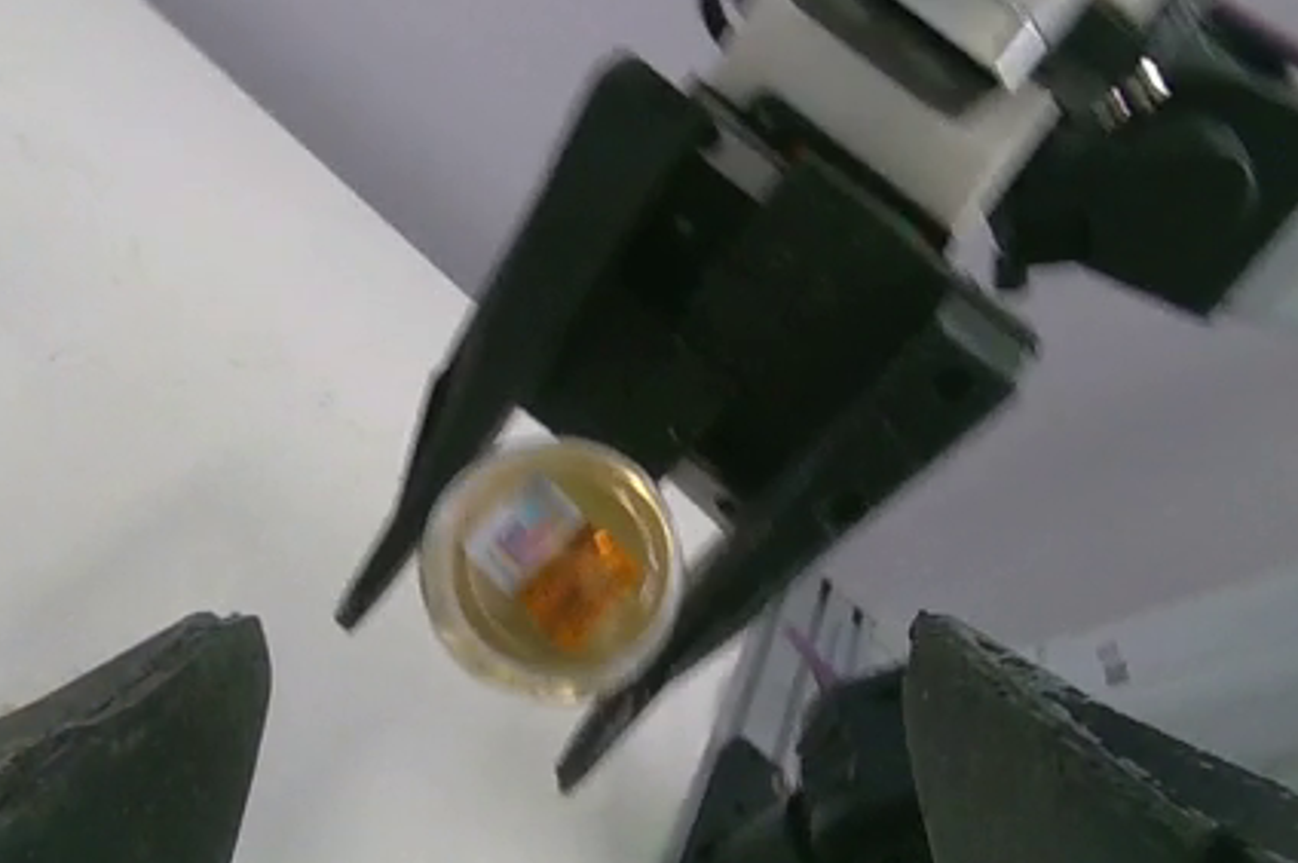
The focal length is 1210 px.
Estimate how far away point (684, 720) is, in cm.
61.6
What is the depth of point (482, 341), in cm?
23.9
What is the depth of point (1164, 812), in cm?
8.3
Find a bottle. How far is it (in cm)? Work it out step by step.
Location: (552, 558)
Edge pixels: (420, 572), (681, 572)
Span in pixels = 681 - 420 = 261 px
Physical span ≈ 4.3 cm
Depth = focal length * physical span / span in pixels = 1210 * 4.3 / 261 = 19.9 cm
